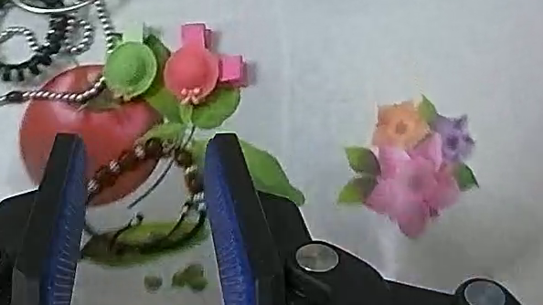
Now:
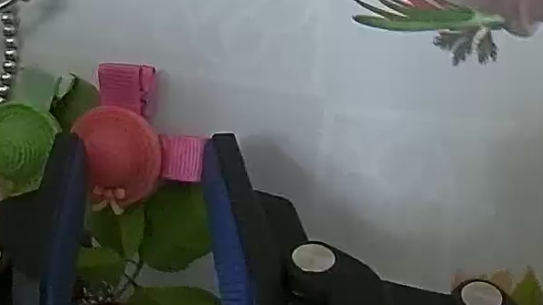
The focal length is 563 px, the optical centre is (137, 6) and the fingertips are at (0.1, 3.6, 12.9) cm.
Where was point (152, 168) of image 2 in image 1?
[214, 74]
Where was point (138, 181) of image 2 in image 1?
[206, 82]
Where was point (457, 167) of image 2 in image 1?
[365, 47]
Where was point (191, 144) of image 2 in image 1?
[232, 60]
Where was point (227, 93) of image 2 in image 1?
[232, 28]
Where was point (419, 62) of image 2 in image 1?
out of view
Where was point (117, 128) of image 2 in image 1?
[190, 56]
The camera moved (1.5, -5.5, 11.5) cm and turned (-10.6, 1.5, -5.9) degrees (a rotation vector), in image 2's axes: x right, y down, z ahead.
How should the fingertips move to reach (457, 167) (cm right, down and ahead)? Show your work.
Match in image 1: (365, 47)
Lens distortion: too large to triangulate
Depth by eye ≈ 11.8 cm
Right of the camera ≈ 7.9 cm
Down from the camera ≈ 4.0 cm
Offset = (right, down, depth) - fingertips = (7.9, 4.0, 11.8) - (0.1, 3.6, 12.9) = (7.8, 0.4, -1.1) cm
Between the fingers? no
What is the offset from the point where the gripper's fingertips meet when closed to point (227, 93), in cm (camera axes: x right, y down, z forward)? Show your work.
Match in image 1: (232, 28)
Lens distortion: small
Without the rotation = (232, 28) rotated by (10.6, -1.5, 5.9) degrees = (220, -67)
Shift in y = -67 - 93 = -160 px
Pixels from centre = -67 - 6 = -73 px
Depth = (focal length × move down - pixels from centre × move ahead) / shift = (563 × (-5.5) - (-73) × 11.5) / (-160) = (-3096.5 - (-839.5)) / (-160) = -2257 / (-160) = 14.1 cm
Right of the camera = (x - centre x) × depth / focal length = (227 - 137) × 14.1 / 563 = 2.3 cm
Down from the camera = (y - centre y) × depth / focal length = (93 - 6) × 14.1 / 563 = 2.2 cm
Offset = (right, down, depth) - fingertips = (2.3, 2.2, 14.1) - (0.1, 3.6, 12.9) = (2.2, -1.4, 1.2) cm
Between the fingers? maybe
